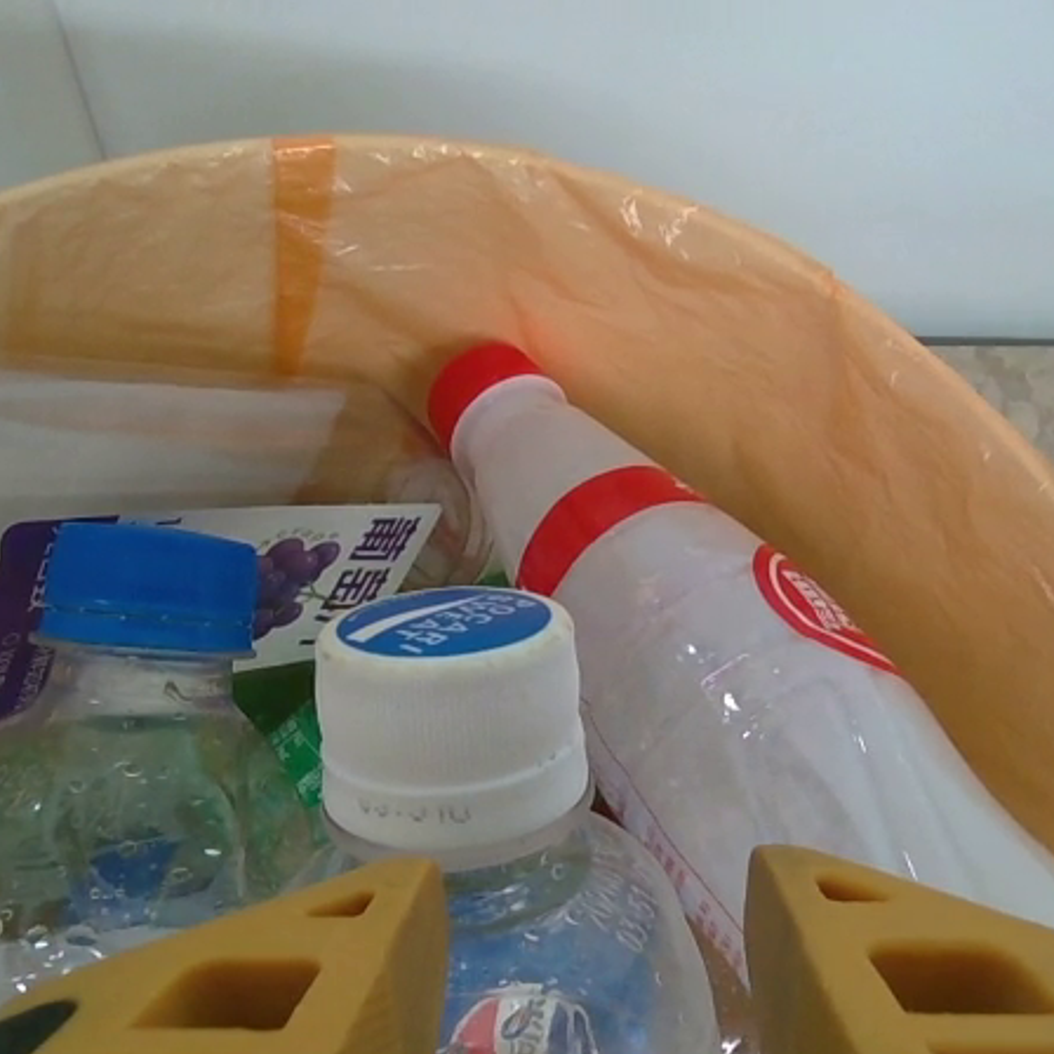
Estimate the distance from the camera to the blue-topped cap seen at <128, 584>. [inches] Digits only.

5.3

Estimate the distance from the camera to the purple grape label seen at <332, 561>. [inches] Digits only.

8.0

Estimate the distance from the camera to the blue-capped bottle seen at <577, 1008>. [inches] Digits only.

4.1

